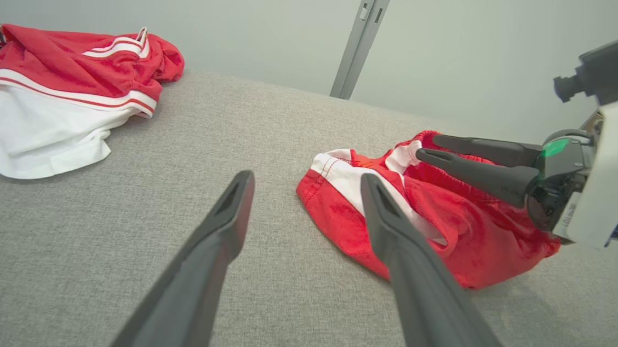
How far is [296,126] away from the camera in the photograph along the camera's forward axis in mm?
333

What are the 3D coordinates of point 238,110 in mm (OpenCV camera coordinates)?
(-87, -78, 326)

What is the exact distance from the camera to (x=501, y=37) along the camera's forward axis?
73.6cm

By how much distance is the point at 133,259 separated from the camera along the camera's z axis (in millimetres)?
167

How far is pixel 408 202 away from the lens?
0.222 meters

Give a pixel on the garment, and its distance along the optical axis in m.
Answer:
[468,242], 0.211 m

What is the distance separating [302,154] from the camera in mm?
292

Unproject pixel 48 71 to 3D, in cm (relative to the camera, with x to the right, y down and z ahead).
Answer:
(-24.5, -9.6, 23.1)

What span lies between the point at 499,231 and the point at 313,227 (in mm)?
148

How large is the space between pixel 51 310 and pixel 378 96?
81.2cm

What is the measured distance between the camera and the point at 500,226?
22.0cm

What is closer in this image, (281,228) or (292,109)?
(281,228)

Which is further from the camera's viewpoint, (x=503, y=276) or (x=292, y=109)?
(x=292, y=109)

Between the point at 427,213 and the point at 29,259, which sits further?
the point at 427,213

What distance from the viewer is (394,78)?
773 millimetres

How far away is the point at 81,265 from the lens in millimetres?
156

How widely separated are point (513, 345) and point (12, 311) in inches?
13.15

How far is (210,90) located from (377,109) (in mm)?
288
